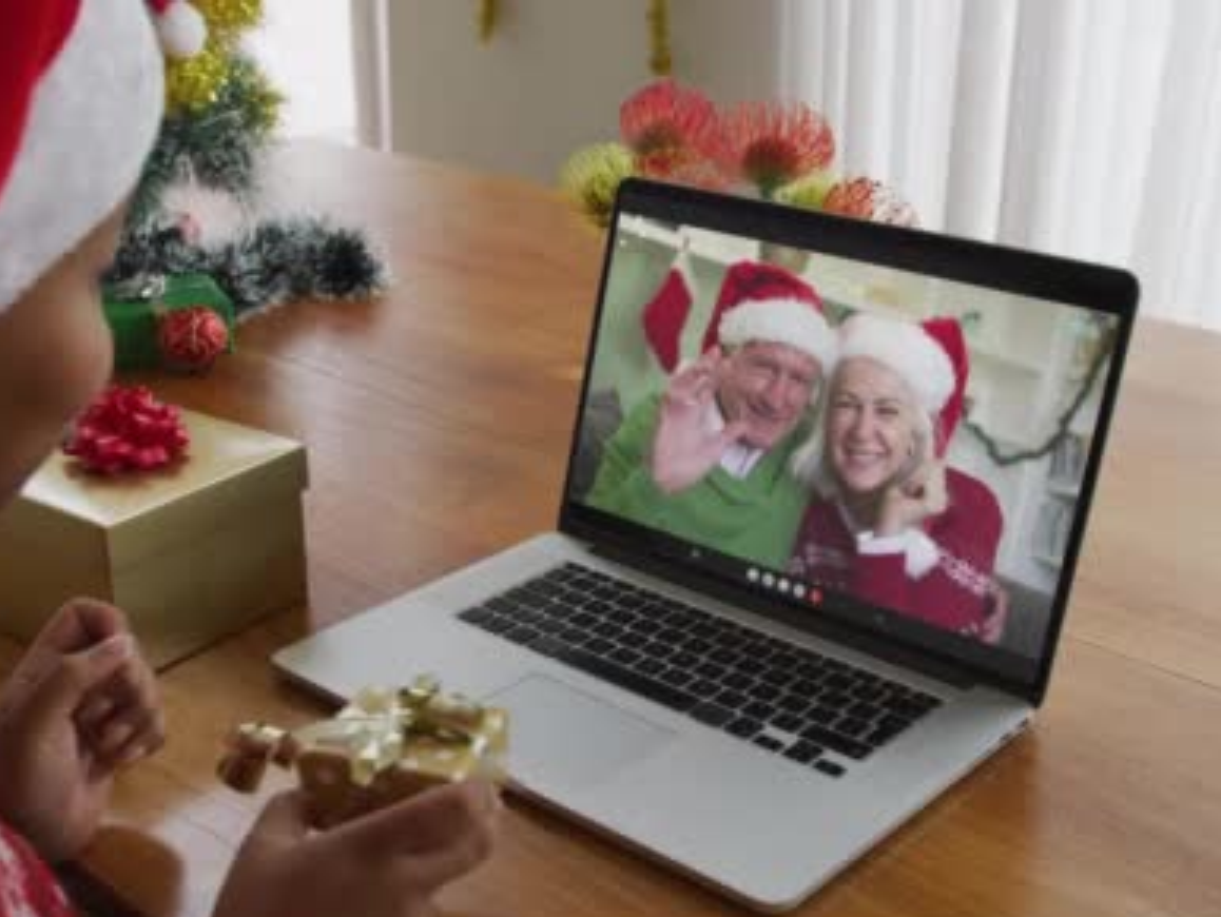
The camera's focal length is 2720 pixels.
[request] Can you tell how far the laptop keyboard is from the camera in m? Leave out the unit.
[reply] 1.54
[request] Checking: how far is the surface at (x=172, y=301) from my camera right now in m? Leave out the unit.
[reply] 2.02
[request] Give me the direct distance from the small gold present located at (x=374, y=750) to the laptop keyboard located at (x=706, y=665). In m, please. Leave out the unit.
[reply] 0.27
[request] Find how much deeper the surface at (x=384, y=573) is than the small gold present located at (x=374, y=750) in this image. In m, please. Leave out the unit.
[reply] 0.35
